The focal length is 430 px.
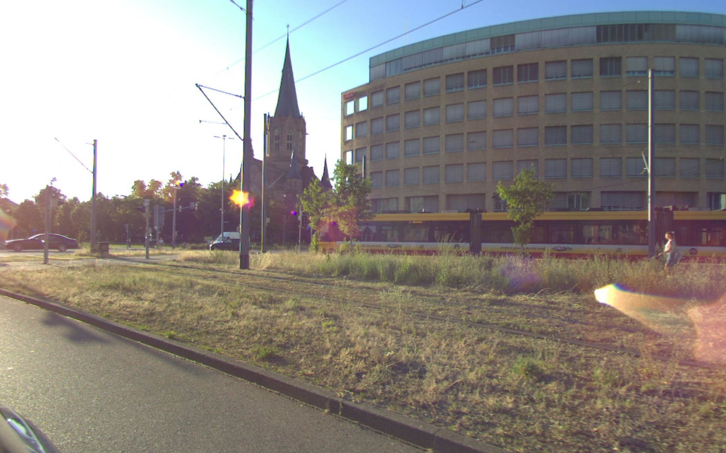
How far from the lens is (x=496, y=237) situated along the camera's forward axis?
1136 inches

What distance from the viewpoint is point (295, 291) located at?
35.9 ft

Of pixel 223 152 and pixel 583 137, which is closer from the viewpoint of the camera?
pixel 583 137

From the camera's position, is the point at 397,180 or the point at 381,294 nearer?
the point at 381,294

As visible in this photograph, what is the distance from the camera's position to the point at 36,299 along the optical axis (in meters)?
8.74

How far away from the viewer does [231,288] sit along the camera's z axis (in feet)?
37.0

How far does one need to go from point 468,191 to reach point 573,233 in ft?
68.0

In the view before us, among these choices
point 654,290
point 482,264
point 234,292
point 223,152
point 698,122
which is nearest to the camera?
point 654,290

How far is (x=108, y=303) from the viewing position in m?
8.40

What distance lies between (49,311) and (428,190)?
1807 inches

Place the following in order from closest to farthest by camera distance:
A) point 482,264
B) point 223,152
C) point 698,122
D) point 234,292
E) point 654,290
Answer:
1. point 654,290
2. point 234,292
3. point 482,264
4. point 698,122
5. point 223,152

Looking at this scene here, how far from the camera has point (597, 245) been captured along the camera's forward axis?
26263 millimetres

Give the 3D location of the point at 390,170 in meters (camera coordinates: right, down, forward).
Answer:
(3.53, -7.04, 54.79)

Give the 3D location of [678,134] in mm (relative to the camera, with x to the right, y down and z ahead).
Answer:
(33313, -9442, 44127)

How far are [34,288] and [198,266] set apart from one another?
8.90m

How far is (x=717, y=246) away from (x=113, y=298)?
29.9 metres

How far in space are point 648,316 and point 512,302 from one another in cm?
238

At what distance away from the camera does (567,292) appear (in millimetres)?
9105

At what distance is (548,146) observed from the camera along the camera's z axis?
46.0m

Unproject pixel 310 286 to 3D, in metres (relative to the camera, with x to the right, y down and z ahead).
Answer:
(-1.46, 1.64, 11.93)

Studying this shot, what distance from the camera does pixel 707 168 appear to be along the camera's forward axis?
145 feet

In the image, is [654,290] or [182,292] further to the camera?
[182,292]

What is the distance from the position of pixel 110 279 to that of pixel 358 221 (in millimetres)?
9648
